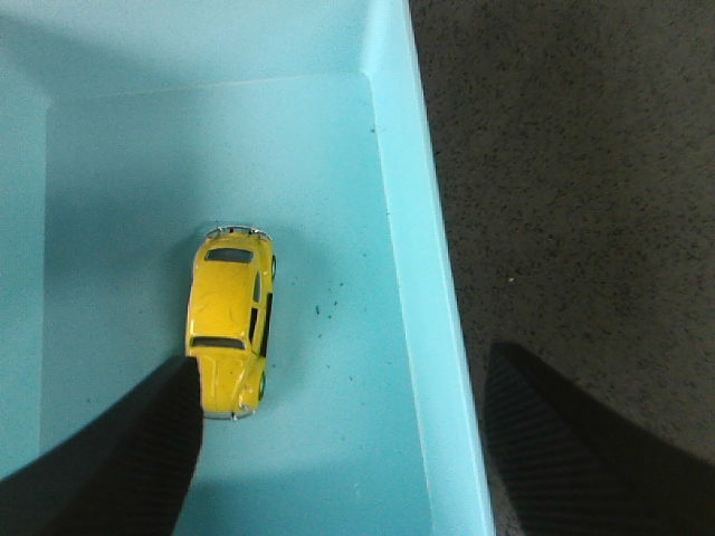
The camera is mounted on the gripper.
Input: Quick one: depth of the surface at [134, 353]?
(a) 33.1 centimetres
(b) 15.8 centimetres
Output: a
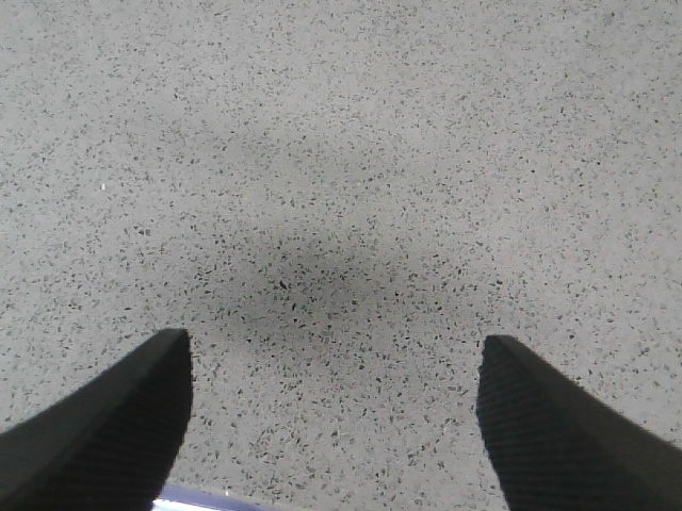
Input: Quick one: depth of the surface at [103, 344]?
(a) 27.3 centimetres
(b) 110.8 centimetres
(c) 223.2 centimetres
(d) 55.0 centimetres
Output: a
